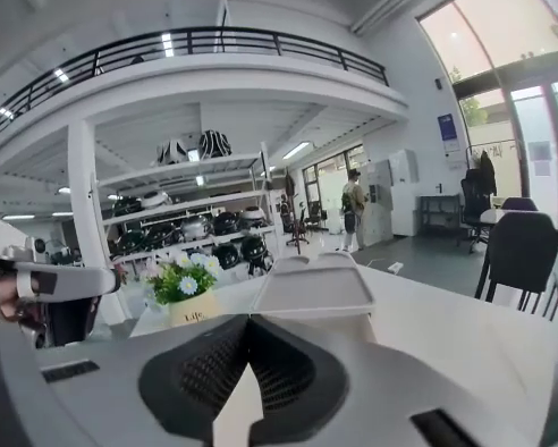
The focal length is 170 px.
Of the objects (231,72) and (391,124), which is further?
(391,124)

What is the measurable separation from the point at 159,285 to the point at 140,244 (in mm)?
1717

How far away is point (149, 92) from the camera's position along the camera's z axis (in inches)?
47.48

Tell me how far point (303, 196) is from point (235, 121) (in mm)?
3397

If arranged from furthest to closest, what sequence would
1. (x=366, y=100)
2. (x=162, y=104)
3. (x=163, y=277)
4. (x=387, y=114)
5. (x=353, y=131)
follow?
(x=353, y=131), (x=387, y=114), (x=366, y=100), (x=162, y=104), (x=163, y=277)

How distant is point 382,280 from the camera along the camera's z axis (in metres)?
0.395

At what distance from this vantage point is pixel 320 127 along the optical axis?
3.599m

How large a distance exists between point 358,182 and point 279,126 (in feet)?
7.078

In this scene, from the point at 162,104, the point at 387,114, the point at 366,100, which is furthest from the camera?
the point at 387,114

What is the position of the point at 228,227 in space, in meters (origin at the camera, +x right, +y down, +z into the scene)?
(-0.536, 0.041, 1.763)

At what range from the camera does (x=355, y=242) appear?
358.8 cm

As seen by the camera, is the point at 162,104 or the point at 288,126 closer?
the point at 162,104

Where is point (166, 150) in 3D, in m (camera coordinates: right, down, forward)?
(-1.161, -0.789, 1.489)

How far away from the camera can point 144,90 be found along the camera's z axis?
1181 millimetres

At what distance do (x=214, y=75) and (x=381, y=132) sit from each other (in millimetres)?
3523

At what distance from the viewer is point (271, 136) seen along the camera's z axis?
3.678m

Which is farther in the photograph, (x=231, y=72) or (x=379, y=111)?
(x=379, y=111)

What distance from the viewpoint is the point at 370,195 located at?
11.756ft

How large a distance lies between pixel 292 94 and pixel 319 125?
179.0 cm

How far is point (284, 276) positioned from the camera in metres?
0.360

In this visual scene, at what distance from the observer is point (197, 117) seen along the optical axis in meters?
2.258

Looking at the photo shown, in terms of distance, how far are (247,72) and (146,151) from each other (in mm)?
2543

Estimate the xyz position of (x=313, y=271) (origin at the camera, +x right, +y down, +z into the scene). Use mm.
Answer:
(74, 101, 353)
